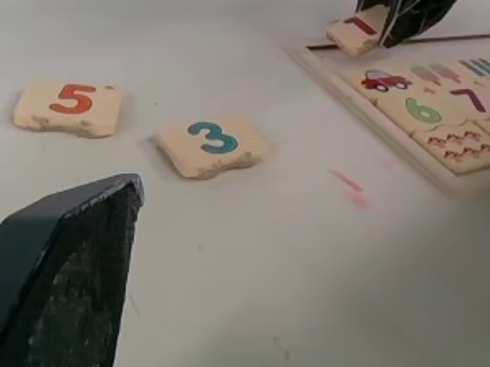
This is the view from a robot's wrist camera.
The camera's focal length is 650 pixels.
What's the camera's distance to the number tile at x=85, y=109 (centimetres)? 23.6 centimetres
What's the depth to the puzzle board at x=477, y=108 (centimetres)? 30.9 centimetres
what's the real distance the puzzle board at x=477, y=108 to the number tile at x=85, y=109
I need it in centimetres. 17.8 centimetres
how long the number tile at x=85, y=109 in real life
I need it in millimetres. 35 millimetres
